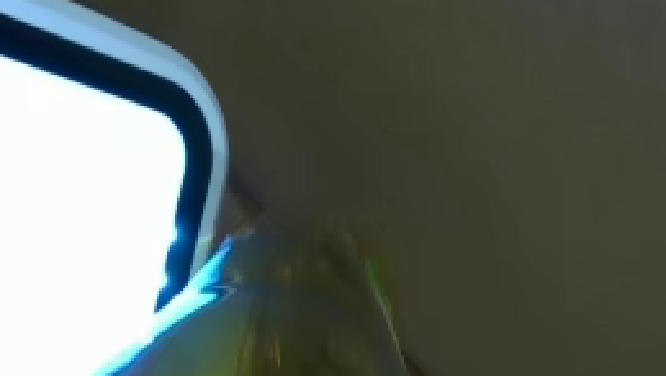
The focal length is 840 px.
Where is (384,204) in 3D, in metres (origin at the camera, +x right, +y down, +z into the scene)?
(0.016, 0.006, 0.279)

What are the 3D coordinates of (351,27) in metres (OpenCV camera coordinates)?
(0.004, -0.042, 0.221)

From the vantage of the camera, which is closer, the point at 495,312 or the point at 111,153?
the point at 111,153

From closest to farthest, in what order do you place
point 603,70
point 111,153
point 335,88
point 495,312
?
point 111,153, point 603,70, point 335,88, point 495,312

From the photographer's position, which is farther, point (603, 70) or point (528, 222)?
point (528, 222)

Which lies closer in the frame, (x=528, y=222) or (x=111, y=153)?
(x=111, y=153)

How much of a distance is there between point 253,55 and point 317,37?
0.074 feet

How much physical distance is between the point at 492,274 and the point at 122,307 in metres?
0.165

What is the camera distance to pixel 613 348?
0.308m

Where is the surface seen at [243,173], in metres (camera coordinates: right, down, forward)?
(-0.032, -0.005, 0.289)

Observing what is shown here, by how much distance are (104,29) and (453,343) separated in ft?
0.742

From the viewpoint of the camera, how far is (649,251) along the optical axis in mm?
259

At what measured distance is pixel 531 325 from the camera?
31.2 centimetres

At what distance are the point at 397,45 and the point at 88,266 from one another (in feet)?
0.350

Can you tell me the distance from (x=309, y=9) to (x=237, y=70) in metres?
0.037

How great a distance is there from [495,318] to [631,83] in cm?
12.8

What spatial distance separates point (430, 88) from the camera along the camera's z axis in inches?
9.11

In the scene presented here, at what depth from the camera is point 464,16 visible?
20.7 cm

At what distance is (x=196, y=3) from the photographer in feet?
0.752

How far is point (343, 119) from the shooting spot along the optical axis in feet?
0.825

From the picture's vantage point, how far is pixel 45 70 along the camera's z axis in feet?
0.470

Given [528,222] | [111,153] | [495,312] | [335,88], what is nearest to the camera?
[111,153]

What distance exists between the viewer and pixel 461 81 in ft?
0.739
